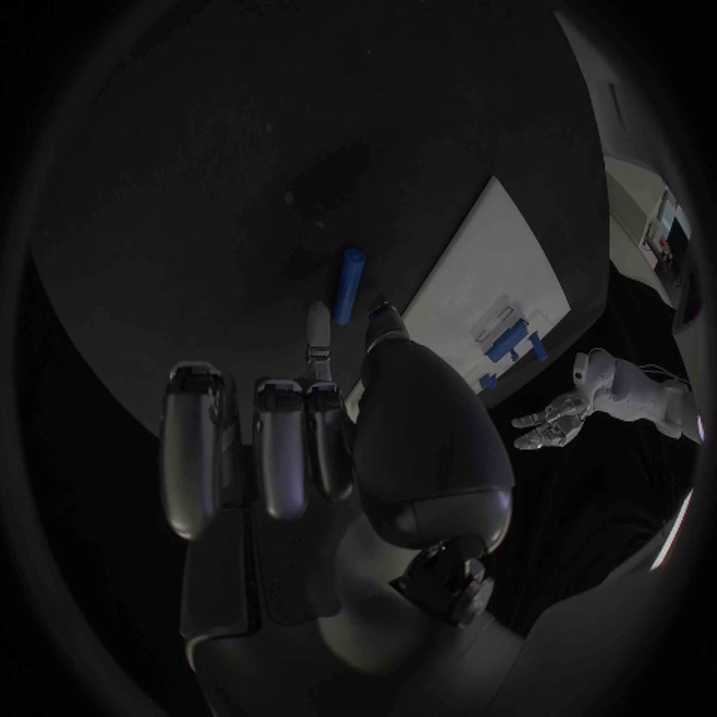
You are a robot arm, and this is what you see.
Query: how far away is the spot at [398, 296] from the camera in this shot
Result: Approximately 155 millimeters.
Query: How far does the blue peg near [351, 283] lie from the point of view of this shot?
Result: That's 121 millimeters.
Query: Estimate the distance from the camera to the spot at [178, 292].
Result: 104 millimeters, roughly.
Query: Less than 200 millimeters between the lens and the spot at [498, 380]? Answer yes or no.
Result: No.
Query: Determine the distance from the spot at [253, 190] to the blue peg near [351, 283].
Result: ~71 millimeters
